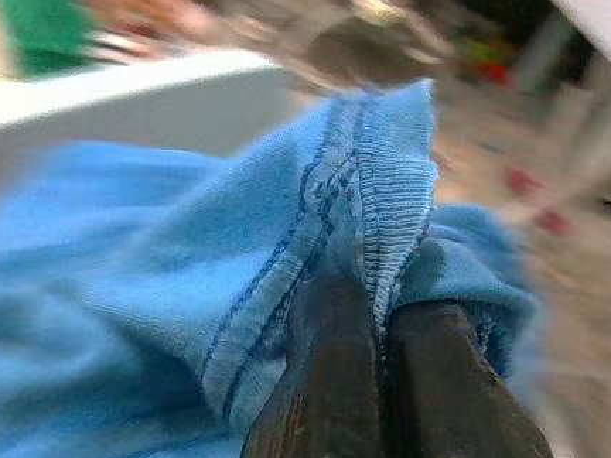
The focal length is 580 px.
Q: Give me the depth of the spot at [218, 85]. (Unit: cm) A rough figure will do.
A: 37
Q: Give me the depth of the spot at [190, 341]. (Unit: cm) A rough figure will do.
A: 10
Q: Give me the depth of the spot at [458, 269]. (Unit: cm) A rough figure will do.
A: 9
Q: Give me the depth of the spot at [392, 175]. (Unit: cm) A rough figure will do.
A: 10
